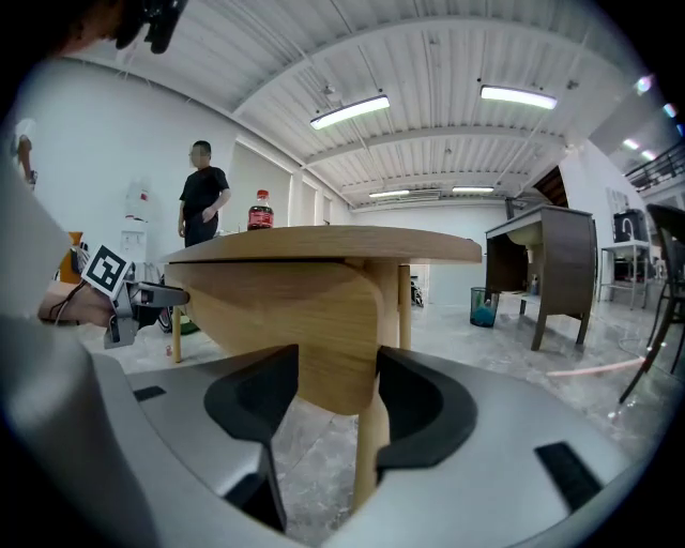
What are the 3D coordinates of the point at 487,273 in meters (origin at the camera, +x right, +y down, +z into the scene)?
(1.325, 0.034, 1.154)

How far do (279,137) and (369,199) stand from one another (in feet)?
12.635

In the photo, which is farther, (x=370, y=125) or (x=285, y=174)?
(x=285, y=174)

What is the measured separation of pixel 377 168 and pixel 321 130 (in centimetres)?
177.8

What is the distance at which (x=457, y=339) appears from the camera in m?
0.814

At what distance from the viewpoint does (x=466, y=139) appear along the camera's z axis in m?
2.239

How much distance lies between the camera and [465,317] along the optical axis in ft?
3.897

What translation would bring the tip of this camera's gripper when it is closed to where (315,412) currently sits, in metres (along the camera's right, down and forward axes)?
(-0.067, 0.375, 0.281)

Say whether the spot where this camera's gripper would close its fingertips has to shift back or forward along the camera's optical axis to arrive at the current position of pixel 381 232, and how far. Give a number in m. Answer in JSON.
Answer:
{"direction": "back", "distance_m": 0.020}

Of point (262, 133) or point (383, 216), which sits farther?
point (383, 216)

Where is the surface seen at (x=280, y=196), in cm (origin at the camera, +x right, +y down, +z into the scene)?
(-129.0, -160.8, 325.8)

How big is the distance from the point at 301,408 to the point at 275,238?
1.799 ft

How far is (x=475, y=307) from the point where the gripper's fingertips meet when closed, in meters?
1.409

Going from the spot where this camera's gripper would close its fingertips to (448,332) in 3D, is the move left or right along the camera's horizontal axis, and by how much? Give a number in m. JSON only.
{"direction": "right", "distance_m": 0.748}

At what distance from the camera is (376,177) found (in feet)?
14.212

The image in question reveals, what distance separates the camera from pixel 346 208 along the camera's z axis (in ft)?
19.550

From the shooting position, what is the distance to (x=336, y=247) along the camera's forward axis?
0.285 ft

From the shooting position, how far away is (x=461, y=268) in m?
1.583

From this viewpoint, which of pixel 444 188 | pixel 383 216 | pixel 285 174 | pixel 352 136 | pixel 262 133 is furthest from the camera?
pixel 383 216

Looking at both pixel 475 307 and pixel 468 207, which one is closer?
pixel 475 307

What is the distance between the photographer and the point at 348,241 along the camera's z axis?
9.2 centimetres

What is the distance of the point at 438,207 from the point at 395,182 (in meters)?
1.866

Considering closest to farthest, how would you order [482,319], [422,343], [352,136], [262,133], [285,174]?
[422,343], [482,319], [262,133], [352,136], [285,174]

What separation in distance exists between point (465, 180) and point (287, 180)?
4705 mm

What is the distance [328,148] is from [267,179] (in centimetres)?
150.9

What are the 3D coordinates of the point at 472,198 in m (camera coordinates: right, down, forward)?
(4.382, -2.352, 4.203)

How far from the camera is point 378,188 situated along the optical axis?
15.860ft
